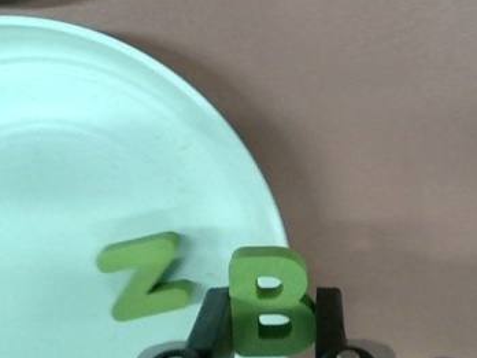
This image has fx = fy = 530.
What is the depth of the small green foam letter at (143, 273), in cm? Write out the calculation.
Real size ≈ 3.0 cm
Endpoints: (135, 238), (154, 313)
Size in pixels = √((154 - 135)² + (313 - 238)²) = 77 px
Depth = focal length × real size / size in pixels = 530 × 3.0 / 77 = 20.6 cm
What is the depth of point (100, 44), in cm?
17.8
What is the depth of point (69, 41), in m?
0.182
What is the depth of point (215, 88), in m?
0.208
